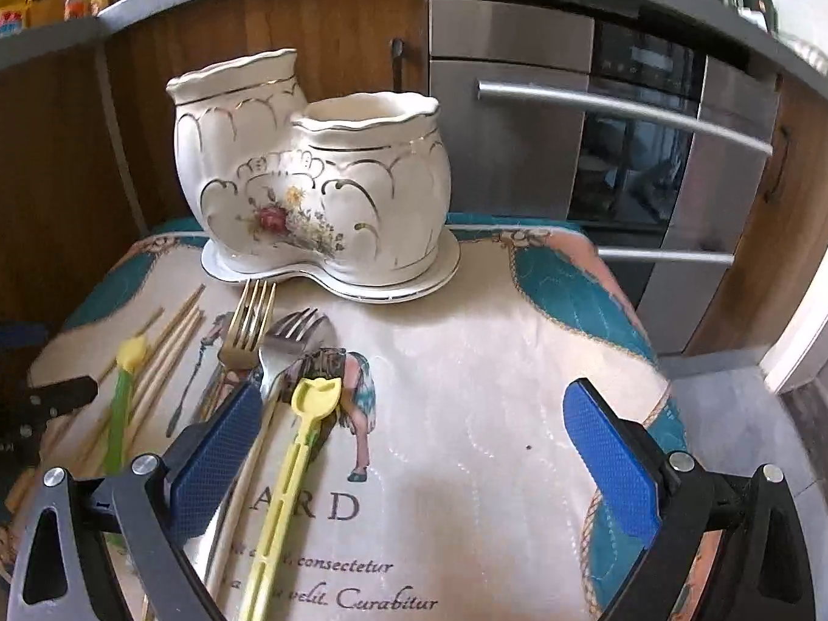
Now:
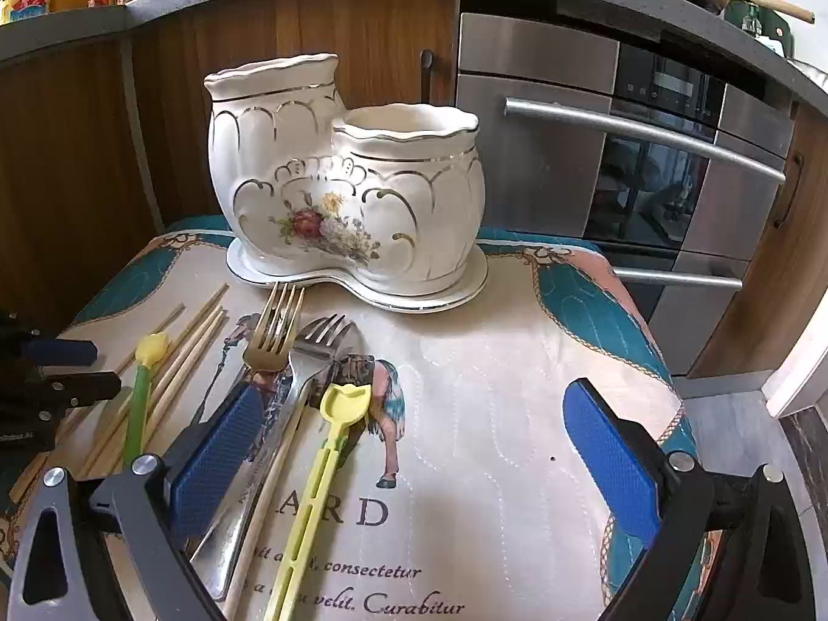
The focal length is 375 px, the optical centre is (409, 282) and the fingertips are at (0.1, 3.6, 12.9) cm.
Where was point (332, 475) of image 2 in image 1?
[302, 470]
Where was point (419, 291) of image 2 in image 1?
[388, 281]
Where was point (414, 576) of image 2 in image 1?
[387, 571]
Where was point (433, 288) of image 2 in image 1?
[402, 277]
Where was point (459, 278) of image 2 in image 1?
[430, 265]
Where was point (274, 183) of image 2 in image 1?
[237, 181]
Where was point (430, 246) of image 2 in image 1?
[395, 234]
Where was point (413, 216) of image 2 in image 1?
[373, 205]
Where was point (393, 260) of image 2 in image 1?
[359, 251]
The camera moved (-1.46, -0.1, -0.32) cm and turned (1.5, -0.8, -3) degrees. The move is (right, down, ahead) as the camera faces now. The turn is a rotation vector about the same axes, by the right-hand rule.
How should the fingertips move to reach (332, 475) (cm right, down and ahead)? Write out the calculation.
Match in image 1: (302, 470)
Lens distortion: too large to triangulate
Estimated depth ≈ 14.4 cm
Right of the camera ≈ -3.3 cm
Down from the camera ≈ 8.4 cm
Offset = (right, down, depth) − fingertips = (-3.3, 8.4, 14.4) − (0.1, 3.6, 12.9) = (-3.4, 4.8, 1.5) cm
If I closed now, would that point be between the fingertips? no
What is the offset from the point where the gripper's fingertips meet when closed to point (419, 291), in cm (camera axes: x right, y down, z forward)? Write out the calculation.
Match in image 1: (388, 281)
Lens distortion: small
With the camera's turn undone = (388, 281) rotated by (-1.5, 0.8, 3) degrees = (393, 290)
Parallax in x = 393 − 419 = -26 px
Pixels from centre = 393 − 409 = -16 px
Depth = (focal length × move right − pixels from centre × move ahead) ÷ parallax = (375 × (-1.46) − (-16) × (-0.32)) ÷ (-26) = (-547.5 − 5.12) ÷ (-26) = -552.62 ÷ (-26) = 21.3 cm
Right of the camera = (x − centre x) × depth ÷ focal length = (419 − 409) × 21.3 ÷ 375 = 0.6 cm
Down from the camera = (y − centre y) × depth ÷ focal length = (291 − 282) × 21.3 ÷ 375 = 0.5 cm
Offset = (right, down, depth) − fingertips = (0.6, 0.5, 21.3) − (0.1, 3.6, 12.9) = (0.5, -3.1, 8.4) cm
If I closed now, would that point be between the fingertips? no
